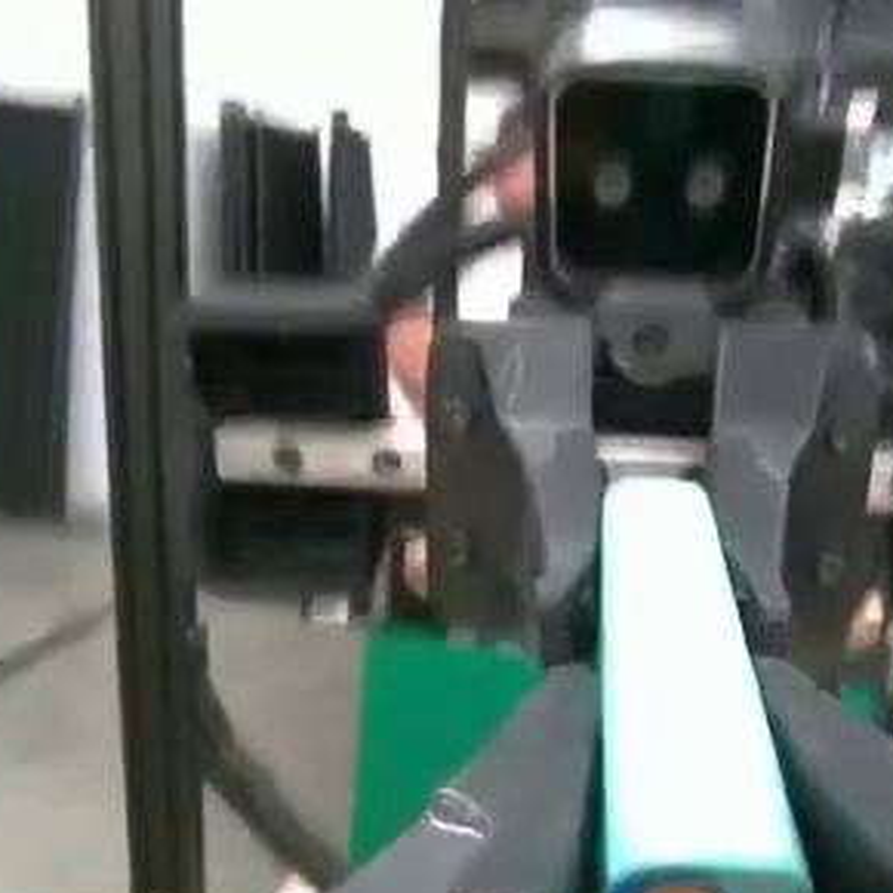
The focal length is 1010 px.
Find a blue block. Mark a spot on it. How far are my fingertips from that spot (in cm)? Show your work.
Where the fingertips would meet: at (686, 717), depth ≈ 10.9 cm
Blue block: at (706, 891), depth ≈ 7.5 cm
Ahead = object depth - fingertip depth = 7.5 - 10.9 = -3.4 cm
Right of the fingertips ≈ -0.2 cm
Down from the fingertips ≈ 0.7 cm
Straight-line distance = √(ahead² + right² + down²) = √((-3.4)² + (-0.2)² + 0.7²) = 3.5 cm
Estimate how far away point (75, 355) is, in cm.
409.6
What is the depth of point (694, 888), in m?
0.074
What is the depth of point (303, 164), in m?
3.864
